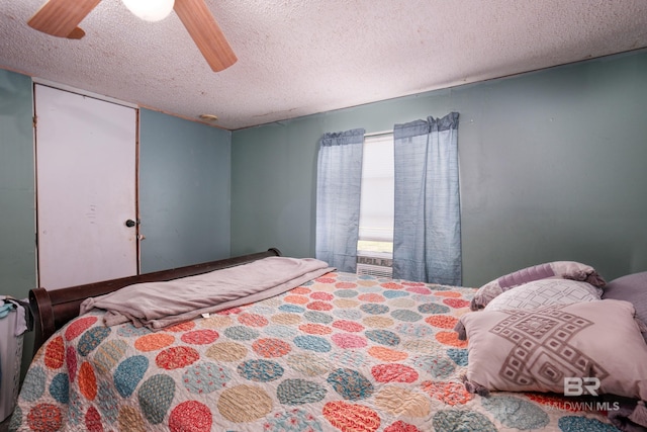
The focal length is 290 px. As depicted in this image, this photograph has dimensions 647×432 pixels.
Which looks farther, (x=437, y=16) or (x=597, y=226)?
(x=597, y=226)

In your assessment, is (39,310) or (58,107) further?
(58,107)

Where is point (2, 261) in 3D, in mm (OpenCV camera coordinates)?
(-2427, 344, 2217)

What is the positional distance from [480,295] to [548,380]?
0.78m

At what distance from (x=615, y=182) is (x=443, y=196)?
1.12 metres

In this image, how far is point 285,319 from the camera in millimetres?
1479

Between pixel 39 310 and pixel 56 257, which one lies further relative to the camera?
pixel 56 257

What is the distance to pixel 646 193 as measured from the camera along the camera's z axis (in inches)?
77.1

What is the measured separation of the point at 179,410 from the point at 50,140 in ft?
8.96

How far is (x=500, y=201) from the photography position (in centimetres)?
241

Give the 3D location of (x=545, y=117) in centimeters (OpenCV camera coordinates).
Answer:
(170, -75, 225)

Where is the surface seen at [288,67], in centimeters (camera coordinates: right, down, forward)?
(-27, -113, 223)

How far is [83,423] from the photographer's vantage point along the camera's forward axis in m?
1.12

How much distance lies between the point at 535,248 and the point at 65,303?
10.1 ft

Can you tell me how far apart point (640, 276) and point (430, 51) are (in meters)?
1.74

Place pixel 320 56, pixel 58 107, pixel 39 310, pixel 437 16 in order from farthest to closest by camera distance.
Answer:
1. pixel 58 107
2. pixel 320 56
3. pixel 437 16
4. pixel 39 310

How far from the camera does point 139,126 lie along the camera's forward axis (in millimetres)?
3027

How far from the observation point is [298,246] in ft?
11.4

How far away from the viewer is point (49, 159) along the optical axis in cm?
245

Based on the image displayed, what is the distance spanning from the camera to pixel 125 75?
2.34m

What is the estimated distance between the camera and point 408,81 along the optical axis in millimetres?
2496

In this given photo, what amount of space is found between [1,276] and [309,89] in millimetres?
2846

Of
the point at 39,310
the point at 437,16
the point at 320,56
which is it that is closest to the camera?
the point at 39,310
